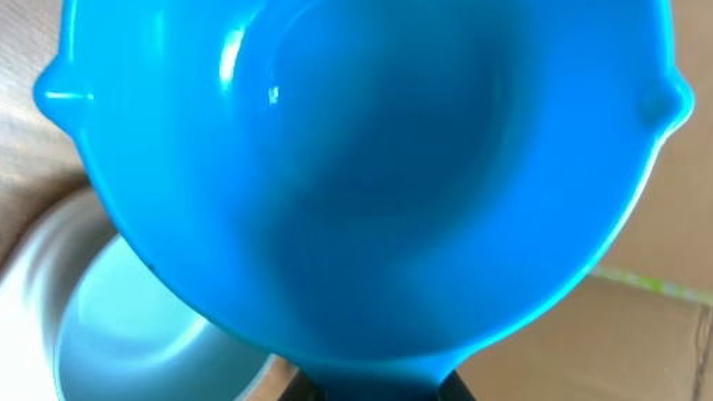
<question>How much farther than the point at (81, 116) is the point at (621, 302) from the camera?
(A) 799 mm
(B) 548 mm</question>
<answer>A</answer>
<question>How much farther than the point at (249, 171) is the point at (471, 387) from the camera?
(A) 832 mm
(B) 1488 mm</question>
<answer>A</answer>
<question>How far into the scene is the point at (467, 183), counting from the camera?
(A) 109 mm
(B) 153 mm
(C) 77 mm</question>
<answer>A</answer>
<question>Please report the distance between the lens and the point at (288, 155).
(A) 251 mm
(B) 119 mm
(C) 531 mm
(D) 1120 mm</question>
<answer>B</answer>
